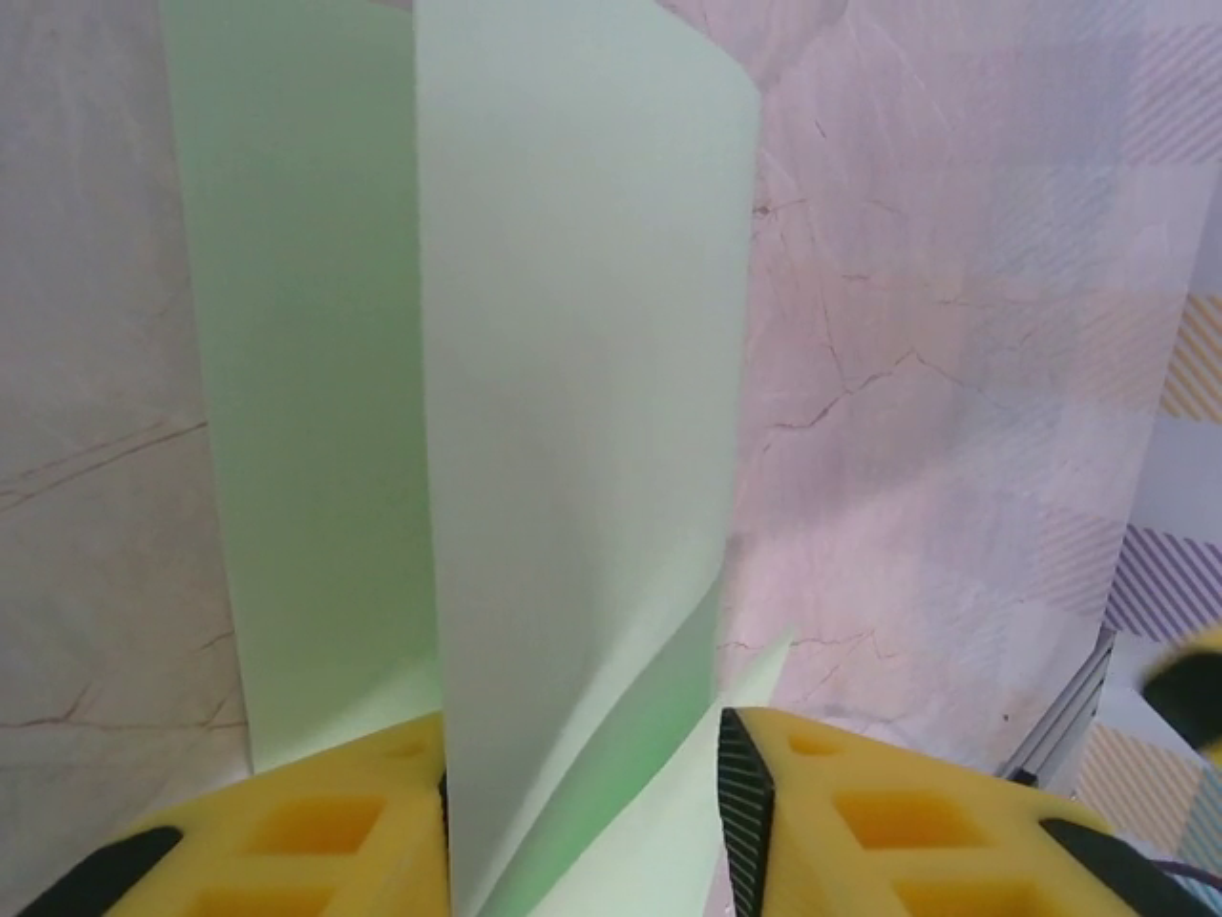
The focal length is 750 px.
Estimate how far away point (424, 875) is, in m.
0.061
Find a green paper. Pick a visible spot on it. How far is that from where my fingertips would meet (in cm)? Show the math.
Where the fingertips would meet: pixel (606, 744), depth ≈ 9.3 cm
Green paper: pixel (291, 90), depth ≈ 7.8 cm
Ahead = object depth − fingertip depth = 7.8 − 9.3 = -1.5 cm
Right of the fingertips ≈ -3.3 cm
Down from the fingertips ≈ -7.4 cm
Total distance = √(ahead² + right² + down²) = √((-1.5)² + (-3.3)² + (-7.4)²) = 8.2 cm
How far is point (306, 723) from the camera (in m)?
0.098
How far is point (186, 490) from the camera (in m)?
0.080
